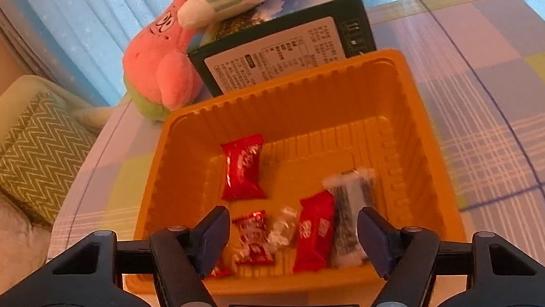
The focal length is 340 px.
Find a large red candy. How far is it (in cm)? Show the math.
Location: (243, 168)
Opposite edges: (241, 139), (244, 199)
Apparent span = sqrt((244 - 241)^2 + (199 - 139)^2) = 60 px
Real span ≈ 6.2 cm
Distance = focal length * real span / apparent span = 340 * 6.2 / 60 = 35.1 cm
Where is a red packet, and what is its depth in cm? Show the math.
Location: (314, 230)
Opposite edges: (298, 229), (334, 234)
Apparent span = sqrt((334 - 298)^2 + (234 - 229)^2) = 36 px
Real span ≈ 2.9 cm
Distance = focal length * real span / apparent span = 340 * 2.9 / 36 = 27.4 cm
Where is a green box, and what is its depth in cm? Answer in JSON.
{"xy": [290, 48], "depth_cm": 35.5}
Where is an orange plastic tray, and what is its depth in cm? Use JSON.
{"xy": [424, 120], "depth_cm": 25.0}
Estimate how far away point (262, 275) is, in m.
0.277
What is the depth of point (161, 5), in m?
0.735
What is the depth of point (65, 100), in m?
1.113
